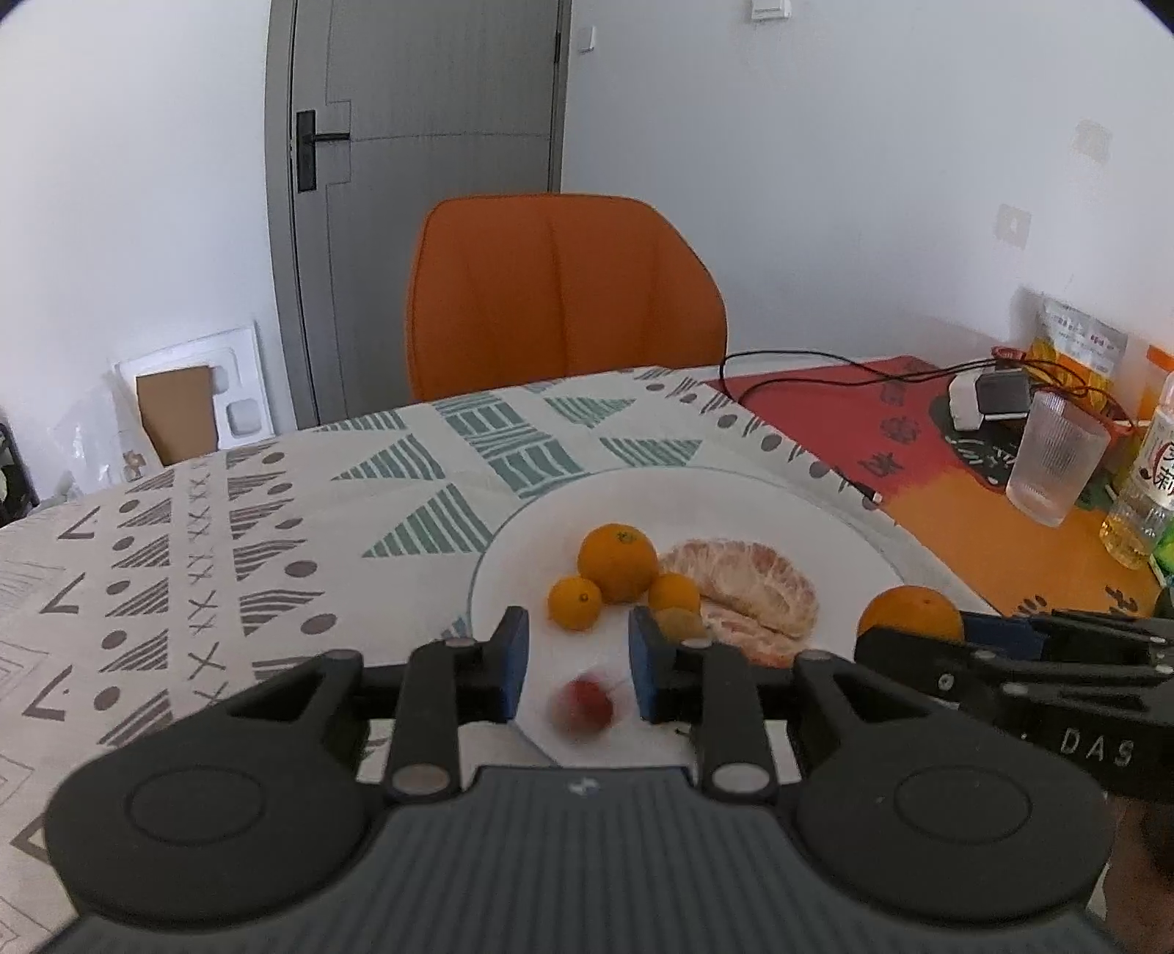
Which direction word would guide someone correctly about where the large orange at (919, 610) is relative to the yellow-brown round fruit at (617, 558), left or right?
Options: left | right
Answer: right
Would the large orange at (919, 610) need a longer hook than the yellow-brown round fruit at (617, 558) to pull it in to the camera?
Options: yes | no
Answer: no
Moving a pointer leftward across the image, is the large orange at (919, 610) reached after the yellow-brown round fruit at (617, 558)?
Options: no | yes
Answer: no
